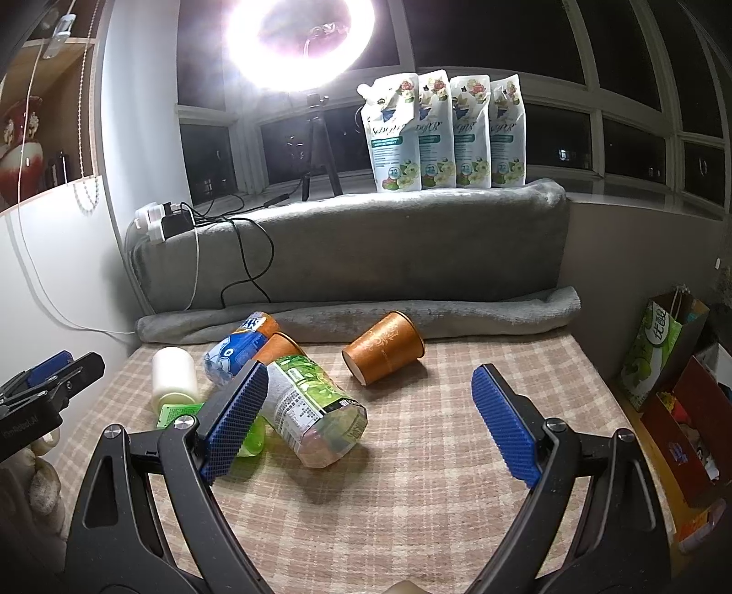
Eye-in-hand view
Input: Please report the distance between the lens and the point at column 341, row 294. No need to be exact. Answer in a sentence.
Output: The photo places the point at column 341, row 294 at a depth of 45 centimeters.
Input: From this vantage point, how far off is the point at column 347, row 229? No need to be exact. Answer in a sentence.
Output: From where the picture was taken, the point at column 347, row 229 is about 40 centimeters away.
Input: Estimate how far from the lens the point at column 364, row 307 is. No need to be exact. Answer in a sentence.
Output: The range from the camera to the point at column 364, row 307 is 41 centimeters.
Input: Compute the depth of the point at column 371, row 467 in camera coordinates. No need to be exact. Answer in a sentence.
Output: Along the camera's viewing axis, the point at column 371, row 467 is 23 centimeters out.
Input: Taking depth into account, what's the distance between the point at column 347, row 229 and the point at column 516, row 284? No need to be exact. Answer in a sentence.
Output: Between the point at column 347, row 229 and the point at column 516, row 284, the distance is 28 centimeters.
Input: Who's farther from the camera here, the point at column 533, row 369 or the point at column 516, row 284? Answer in a sentence.
Output: Comparing how far the point at column 533, row 369 and the point at column 516, row 284 are from the camera, the farther is the point at column 516, row 284.
